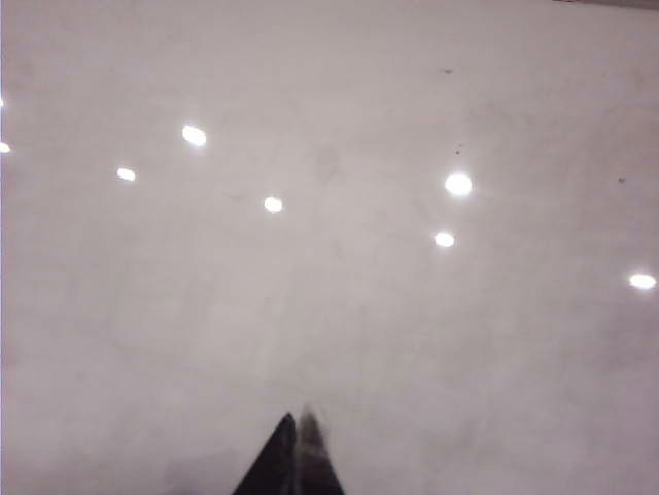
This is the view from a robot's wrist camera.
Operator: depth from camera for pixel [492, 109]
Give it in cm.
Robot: Roughly 40.2 cm.
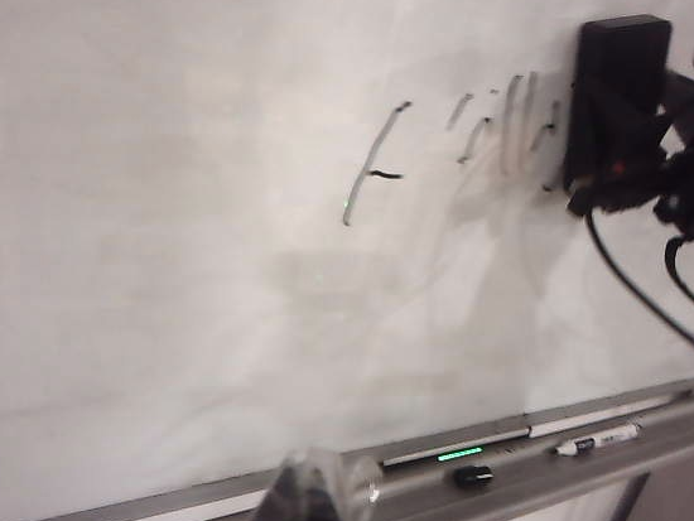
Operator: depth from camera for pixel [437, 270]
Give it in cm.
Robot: Roughly 42.2 cm.
